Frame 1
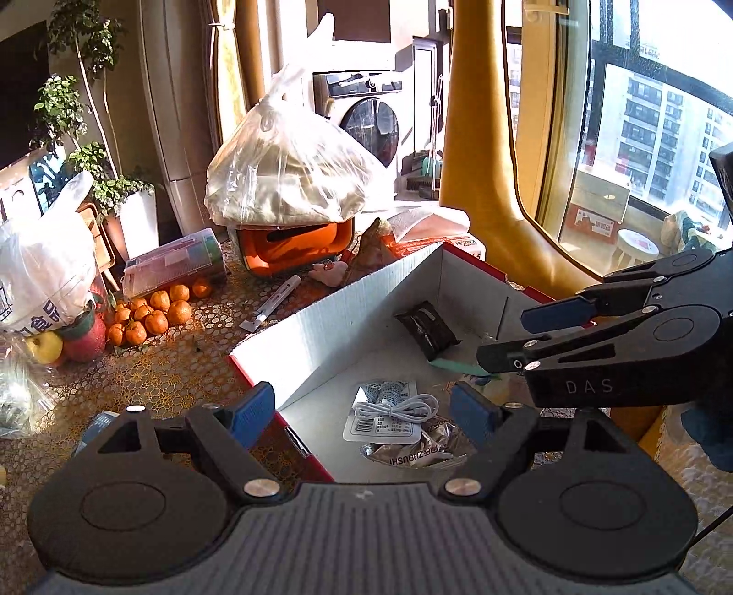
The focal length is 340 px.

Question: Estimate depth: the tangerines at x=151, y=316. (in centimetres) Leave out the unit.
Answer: 43.8

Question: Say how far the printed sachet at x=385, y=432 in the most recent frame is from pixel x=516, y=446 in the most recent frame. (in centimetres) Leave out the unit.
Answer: 22.9

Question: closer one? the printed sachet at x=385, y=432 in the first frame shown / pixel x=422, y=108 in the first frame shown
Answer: printed sachet at x=385, y=432 in the first frame shown

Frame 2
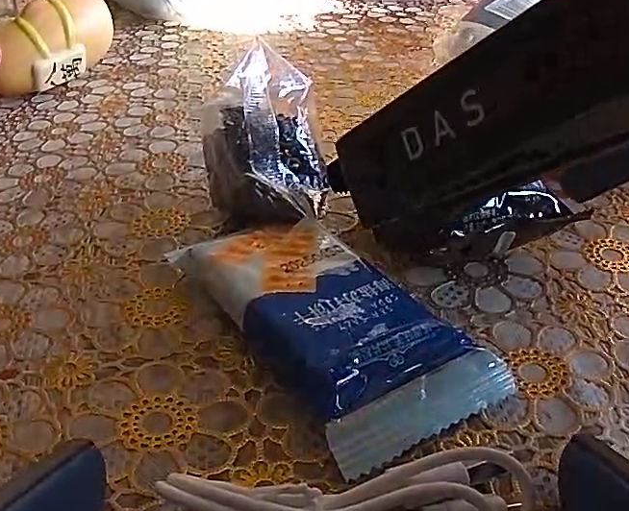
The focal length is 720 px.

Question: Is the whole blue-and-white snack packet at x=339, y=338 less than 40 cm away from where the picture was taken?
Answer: Yes.

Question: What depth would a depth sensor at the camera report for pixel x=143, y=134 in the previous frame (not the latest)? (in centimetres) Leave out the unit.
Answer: 126.0

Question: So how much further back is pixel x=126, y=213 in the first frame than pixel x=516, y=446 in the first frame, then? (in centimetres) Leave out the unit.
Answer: 119.4

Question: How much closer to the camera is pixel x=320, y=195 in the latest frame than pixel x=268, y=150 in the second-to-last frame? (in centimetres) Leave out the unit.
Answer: 18.7

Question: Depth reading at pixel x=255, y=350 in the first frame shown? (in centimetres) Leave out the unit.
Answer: 28.8

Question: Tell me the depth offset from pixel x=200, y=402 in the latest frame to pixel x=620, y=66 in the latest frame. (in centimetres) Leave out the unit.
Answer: -8.0

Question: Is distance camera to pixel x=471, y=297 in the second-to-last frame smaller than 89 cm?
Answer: Yes.

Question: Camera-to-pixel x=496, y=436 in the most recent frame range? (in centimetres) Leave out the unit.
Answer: 16.4

